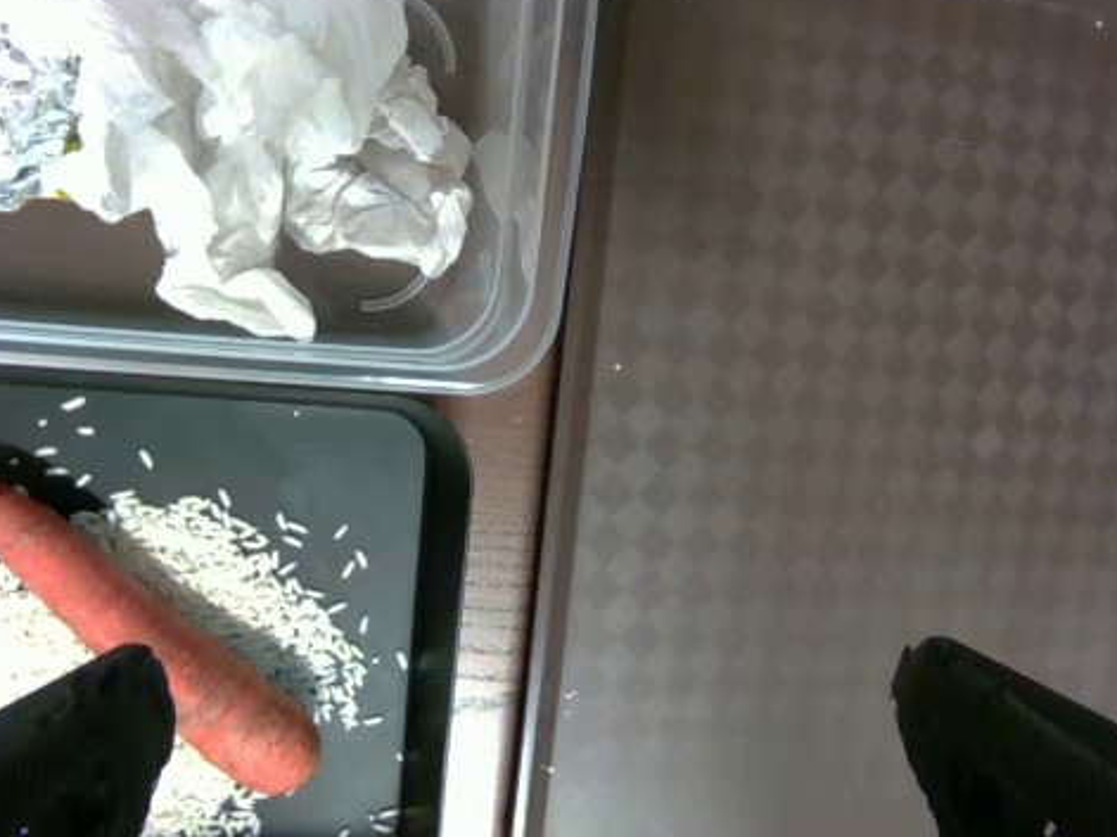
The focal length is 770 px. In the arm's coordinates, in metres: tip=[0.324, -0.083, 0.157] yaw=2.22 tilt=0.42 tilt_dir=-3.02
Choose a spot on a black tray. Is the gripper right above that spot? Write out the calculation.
Black tray: at (340, 458)
Going straight down, the gripper lands at: (413, 465)
Offset right in the image ~ -0.024 m
Offset up in the image ~ 0.003 m
Image right, in the arm's axes = (cos(yaw), sin(yaw)) = (cos(2.22), sin(2.22)) = (-0.605, 0.797)
Image up, in the arm's axes = (-sin(yaw), cos(yaw)) = (-0.797, -0.605)
Move = offset right * image right + offset up * image up = -0.024 * (-0.605, 0.797) + 0.003 * (-0.797, -0.605) = (0.012, -0.021) m
New position = tip + move = (0.324, -0.083) + (0.012, -0.021) = (0.336, -0.104) m
Distance to move = sqrt(0.012**2 + (-0.021)**2) = 0.024 m
Lined up (within 0.02 m)? 0.024 >= 0.02, so no
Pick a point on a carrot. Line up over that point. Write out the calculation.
Carrot: at (245, 722)
Going straight down, the gripper lands at: (413, 465)
Offset right in the image ~ -0.051 m
Offset up in the image ~ -0.071 m
Image right, in the arm's axes = (cos(yaw), sin(yaw)) = (cos(2.22), sin(2.22)) = (-0.605, 0.797)
Image up, in the arm's axes = (-sin(yaw), cos(yaw)) = (-0.797, -0.605)
Move = offset right * image right + offset up * image up = -0.051 * (-0.605, 0.797) + (-0.071) * (-0.797, -0.605) = (0.087, 0.002) m
New position = tip + move = (0.324, -0.083) + (0.087, 0.002) = (0.411, -0.081) m
Distance to move = sqrt(0.087**2 + 0.002**2) = 0.087 m
Lined up before the move (within 0.02 m)? 0.087 >= 0.02, so no
